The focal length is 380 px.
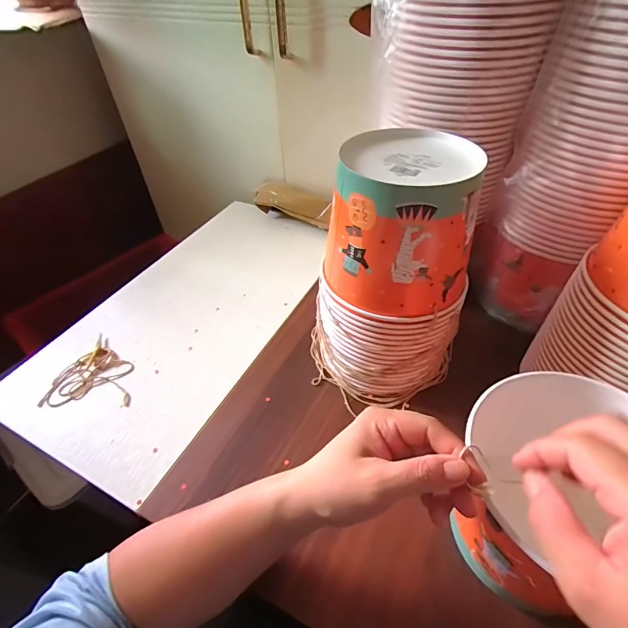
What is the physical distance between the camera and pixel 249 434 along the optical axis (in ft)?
1.410

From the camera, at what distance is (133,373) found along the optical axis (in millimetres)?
491

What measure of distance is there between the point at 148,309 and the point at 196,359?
0.129 meters

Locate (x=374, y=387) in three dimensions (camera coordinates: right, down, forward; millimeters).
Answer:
(72, 88, 452)

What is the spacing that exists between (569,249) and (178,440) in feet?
1.599

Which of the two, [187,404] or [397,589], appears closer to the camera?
[397,589]

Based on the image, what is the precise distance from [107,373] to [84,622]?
288mm

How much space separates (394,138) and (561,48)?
0.159 meters

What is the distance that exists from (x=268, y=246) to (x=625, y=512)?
0.651 meters

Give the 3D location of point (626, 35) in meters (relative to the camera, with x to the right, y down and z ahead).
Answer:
(0.249, -0.222, 0.306)

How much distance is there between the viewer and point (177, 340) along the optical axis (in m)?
0.530

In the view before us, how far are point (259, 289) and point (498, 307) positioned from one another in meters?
0.365

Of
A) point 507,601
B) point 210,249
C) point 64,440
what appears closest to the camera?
point 507,601

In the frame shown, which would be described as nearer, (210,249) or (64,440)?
(64,440)

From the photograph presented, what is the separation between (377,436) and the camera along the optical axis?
25.0 cm

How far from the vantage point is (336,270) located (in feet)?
1.293

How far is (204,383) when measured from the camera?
478 millimetres

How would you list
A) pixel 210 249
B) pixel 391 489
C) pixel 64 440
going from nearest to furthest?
1. pixel 391 489
2. pixel 64 440
3. pixel 210 249

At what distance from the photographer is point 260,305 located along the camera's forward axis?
1.935 ft

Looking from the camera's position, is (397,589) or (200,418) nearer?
(397,589)

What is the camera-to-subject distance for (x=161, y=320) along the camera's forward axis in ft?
1.814

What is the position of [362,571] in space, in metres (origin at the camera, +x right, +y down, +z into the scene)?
(0.043, 0.228, 0.331)

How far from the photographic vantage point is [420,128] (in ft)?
1.333
